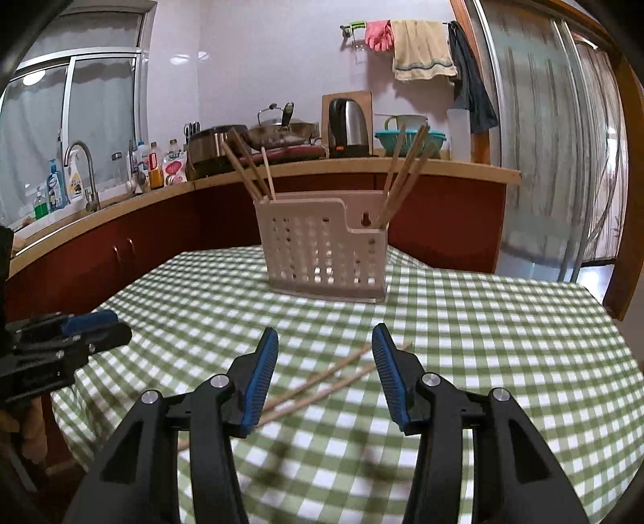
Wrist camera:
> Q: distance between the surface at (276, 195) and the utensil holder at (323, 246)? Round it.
12cm
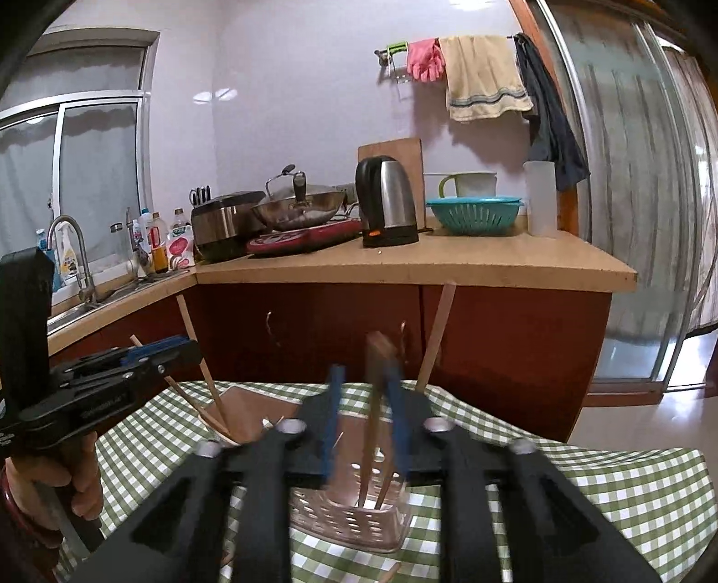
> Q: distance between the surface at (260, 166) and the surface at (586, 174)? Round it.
141cm
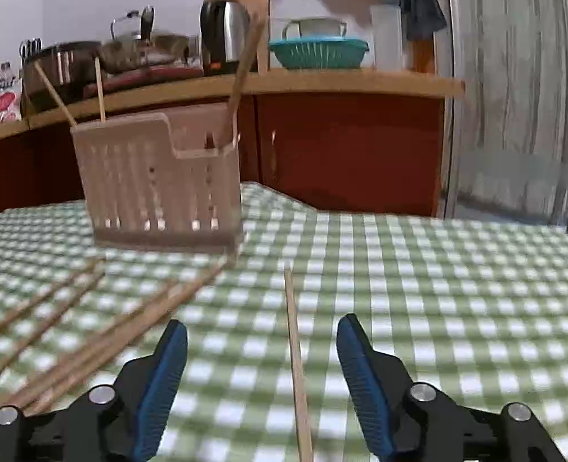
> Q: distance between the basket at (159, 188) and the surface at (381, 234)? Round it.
24cm
